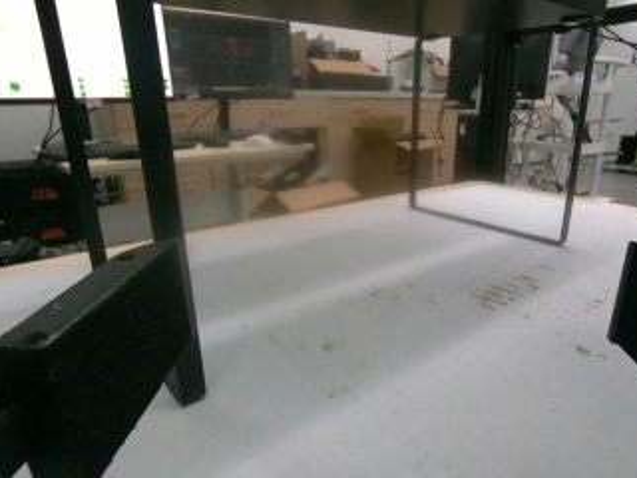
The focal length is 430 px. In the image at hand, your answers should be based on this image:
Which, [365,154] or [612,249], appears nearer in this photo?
[612,249]

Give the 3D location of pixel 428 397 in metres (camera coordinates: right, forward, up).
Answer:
(0.053, 0.204, -0.076)

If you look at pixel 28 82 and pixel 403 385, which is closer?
pixel 403 385

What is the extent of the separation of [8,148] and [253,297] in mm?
3343

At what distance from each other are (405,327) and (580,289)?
15.0 cm

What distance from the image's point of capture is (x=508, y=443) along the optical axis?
0.571 ft

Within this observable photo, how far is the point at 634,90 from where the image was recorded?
9.198 ft

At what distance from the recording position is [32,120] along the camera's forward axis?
3015 mm

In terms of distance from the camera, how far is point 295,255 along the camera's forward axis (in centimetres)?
39.3

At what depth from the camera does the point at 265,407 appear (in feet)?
0.666

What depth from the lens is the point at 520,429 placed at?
0.596ft

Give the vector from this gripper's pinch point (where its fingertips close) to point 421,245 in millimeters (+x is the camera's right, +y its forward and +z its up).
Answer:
(79, 298, 1)

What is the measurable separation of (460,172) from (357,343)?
0.583 metres

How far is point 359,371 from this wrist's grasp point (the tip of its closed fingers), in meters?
0.129

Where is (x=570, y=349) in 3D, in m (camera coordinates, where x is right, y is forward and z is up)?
(0.145, 0.236, -0.064)

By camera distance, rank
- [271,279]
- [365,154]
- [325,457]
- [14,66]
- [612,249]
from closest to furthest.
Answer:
[325,457], [271,279], [612,249], [365,154], [14,66]

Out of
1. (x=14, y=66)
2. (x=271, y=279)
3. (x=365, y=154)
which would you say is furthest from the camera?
(x=14, y=66)

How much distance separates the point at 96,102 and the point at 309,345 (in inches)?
60.81

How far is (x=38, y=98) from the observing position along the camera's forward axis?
4.662 ft

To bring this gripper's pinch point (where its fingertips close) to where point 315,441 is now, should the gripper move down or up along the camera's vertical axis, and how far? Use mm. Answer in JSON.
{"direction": "down", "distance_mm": 77}

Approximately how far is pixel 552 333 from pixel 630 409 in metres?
0.068

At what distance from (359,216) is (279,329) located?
268 millimetres

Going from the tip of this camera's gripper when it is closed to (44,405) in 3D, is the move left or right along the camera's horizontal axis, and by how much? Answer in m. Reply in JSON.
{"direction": "left", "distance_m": 0.055}

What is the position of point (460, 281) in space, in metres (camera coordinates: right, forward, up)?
(0.112, 0.331, -0.034)

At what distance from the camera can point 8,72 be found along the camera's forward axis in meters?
1.366

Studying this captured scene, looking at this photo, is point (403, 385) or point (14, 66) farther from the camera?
point (14, 66)

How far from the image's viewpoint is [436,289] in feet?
1.038
